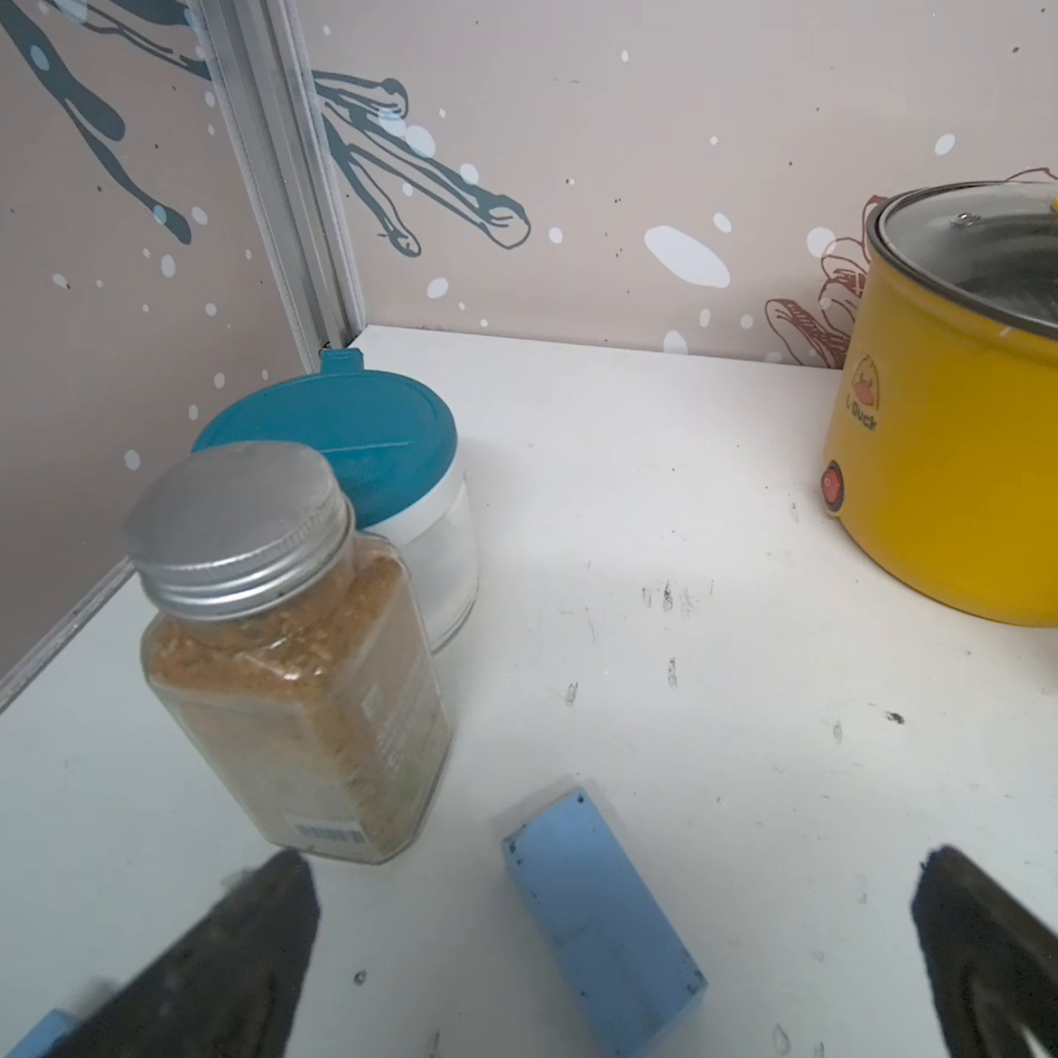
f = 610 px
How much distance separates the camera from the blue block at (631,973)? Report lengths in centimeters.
15.6 centimeters

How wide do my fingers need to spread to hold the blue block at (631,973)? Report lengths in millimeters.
29 millimeters

